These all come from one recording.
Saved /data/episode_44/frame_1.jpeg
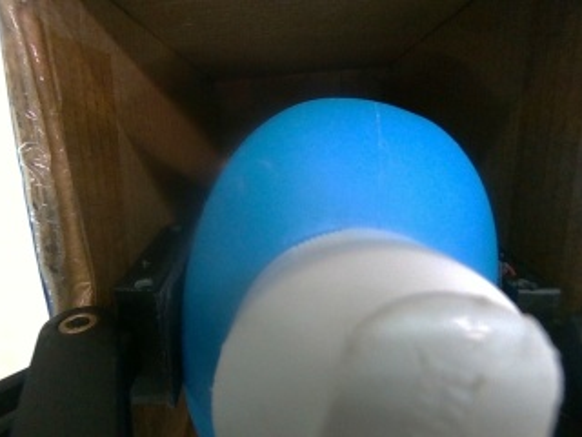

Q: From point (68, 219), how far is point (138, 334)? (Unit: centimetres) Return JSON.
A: {"answer_cm": 2.6}
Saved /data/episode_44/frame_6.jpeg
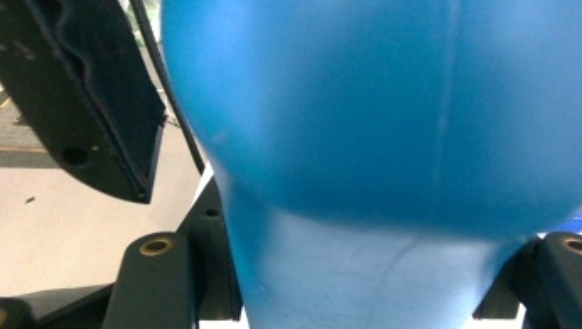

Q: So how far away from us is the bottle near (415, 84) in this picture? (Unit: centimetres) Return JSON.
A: {"answer_cm": 3.7}
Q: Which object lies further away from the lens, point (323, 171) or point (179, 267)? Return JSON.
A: {"answer": "point (179, 267)"}
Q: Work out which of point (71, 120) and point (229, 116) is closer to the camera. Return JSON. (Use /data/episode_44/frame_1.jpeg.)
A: {"answer": "point (71, 120)"}
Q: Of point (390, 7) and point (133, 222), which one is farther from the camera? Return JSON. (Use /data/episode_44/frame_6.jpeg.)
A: {"answer": "point (133, 222)"}
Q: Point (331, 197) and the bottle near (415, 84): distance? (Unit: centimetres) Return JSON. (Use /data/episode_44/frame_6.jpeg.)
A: {"answer_cm": 1.6}
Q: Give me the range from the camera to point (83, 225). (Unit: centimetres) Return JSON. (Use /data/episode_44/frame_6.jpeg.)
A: {"answer_cm": 115.1}
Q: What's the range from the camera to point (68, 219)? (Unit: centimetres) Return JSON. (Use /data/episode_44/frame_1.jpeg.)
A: {"answer_cm": 6.6}
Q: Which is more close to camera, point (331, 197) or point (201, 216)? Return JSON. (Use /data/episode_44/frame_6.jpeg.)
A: {"answer": "point (331, 197)"}
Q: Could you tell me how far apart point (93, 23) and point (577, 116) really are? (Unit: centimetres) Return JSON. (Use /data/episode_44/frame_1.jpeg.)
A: {"answer_cm": 9.2}
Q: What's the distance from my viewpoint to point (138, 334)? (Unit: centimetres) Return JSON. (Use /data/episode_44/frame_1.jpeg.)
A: {"answer_cm": 7.6}
